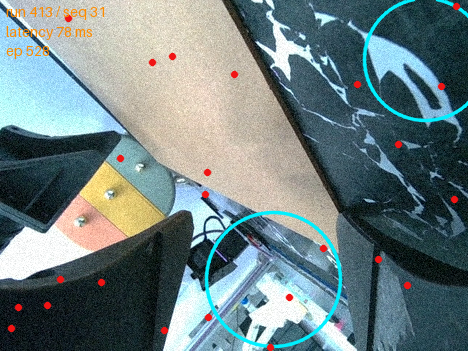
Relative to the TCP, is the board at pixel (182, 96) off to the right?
Nope
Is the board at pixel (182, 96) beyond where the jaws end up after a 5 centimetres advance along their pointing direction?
Yep
